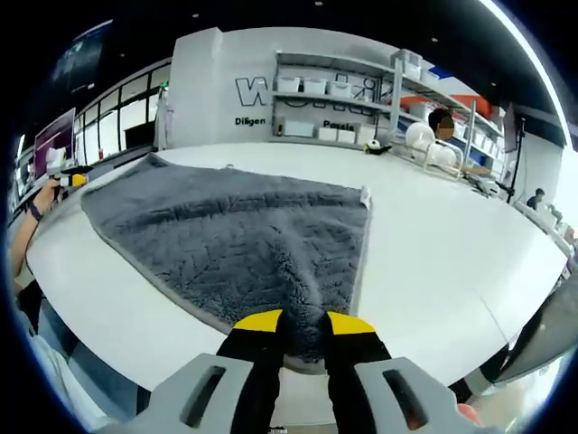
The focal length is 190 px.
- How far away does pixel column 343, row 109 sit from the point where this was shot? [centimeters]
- 242.0 cm
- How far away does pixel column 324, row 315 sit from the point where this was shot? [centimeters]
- 10.6 cm
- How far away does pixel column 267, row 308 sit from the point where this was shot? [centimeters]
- 11.6 cm
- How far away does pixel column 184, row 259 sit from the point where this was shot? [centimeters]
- 15.5 cm
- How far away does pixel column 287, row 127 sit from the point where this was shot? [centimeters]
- 225.3 cm
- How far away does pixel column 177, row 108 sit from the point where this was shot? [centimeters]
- 201.5 cm
